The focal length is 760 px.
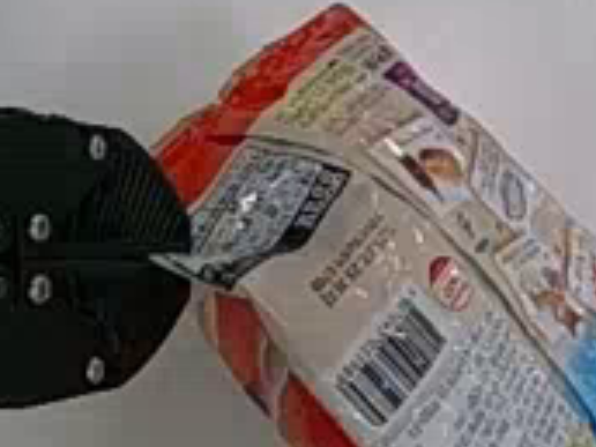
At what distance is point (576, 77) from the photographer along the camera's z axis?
44.4 cm

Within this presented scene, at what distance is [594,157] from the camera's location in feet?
1.37

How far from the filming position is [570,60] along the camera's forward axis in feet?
1.47

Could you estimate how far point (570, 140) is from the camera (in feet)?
1.36

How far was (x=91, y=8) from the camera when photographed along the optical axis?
0.31m

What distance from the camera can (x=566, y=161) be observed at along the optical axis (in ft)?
1.33
